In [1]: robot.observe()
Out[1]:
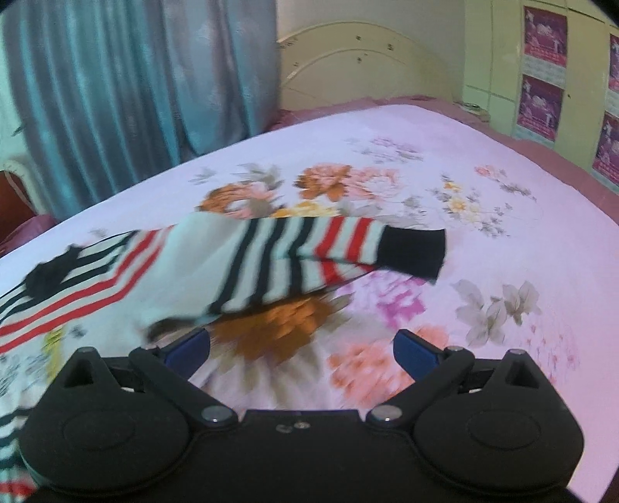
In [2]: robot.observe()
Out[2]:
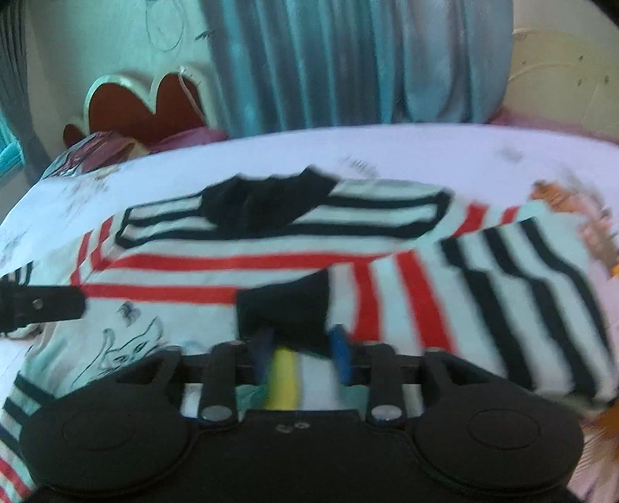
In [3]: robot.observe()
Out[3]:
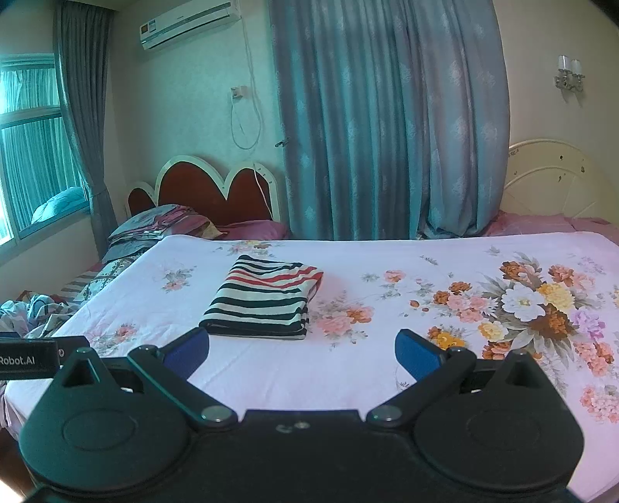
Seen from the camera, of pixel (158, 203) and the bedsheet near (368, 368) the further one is pixel (158, 203).
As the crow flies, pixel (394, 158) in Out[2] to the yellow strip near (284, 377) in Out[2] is 0.289 metres.
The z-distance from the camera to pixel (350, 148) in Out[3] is 1.693 metres.
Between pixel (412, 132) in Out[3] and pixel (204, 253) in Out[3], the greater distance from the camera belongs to pixel (412, 132) in Out[3].
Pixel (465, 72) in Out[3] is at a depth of 1.264 metres.
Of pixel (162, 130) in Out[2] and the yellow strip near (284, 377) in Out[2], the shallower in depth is the yellow strip near (284, 377) in Out[2].
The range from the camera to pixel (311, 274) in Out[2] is 0.211 metres.
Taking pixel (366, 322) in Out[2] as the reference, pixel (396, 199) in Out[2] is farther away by 0.088 metres.
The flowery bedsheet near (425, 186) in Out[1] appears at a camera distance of 0.401 metres.
